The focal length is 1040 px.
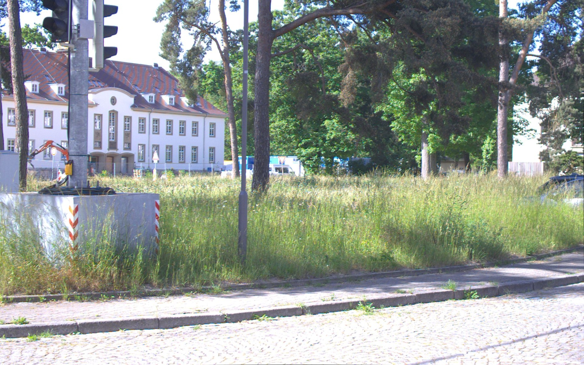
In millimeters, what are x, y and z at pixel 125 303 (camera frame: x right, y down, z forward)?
(-1782, 1337, 11263)

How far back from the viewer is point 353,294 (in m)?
12.4

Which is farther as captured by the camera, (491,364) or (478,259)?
(478,259)

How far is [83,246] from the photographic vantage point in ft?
38.2

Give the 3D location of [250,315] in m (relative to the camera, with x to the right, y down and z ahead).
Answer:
(-0.41, 1.41, 10.82)

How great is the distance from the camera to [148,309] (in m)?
10.8

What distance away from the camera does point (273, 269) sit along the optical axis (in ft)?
42.5

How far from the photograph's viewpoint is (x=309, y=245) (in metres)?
13.9

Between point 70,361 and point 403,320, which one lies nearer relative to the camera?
point 70,361

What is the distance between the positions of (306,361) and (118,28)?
19.6 feet

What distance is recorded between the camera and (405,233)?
1530cm

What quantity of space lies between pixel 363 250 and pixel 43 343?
6.20 m

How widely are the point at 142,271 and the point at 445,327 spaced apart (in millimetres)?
3639

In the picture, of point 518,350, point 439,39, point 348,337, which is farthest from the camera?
point 439,39

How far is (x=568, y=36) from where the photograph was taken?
7307cm

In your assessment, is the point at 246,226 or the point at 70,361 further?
the point at 246,226

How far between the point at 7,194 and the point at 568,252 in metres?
9.91

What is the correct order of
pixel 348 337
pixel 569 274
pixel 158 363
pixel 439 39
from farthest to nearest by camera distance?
pixel 439 39 > pixel 569 274 > pixel 348 337 > pixel 158 363

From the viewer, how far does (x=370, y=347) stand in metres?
8.89

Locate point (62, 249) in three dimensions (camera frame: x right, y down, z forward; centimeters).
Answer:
(-253, 78, 1155)

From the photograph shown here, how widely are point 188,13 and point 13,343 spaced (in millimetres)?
69574

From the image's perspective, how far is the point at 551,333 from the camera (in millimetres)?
9773

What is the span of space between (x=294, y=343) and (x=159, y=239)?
3634 millimetres
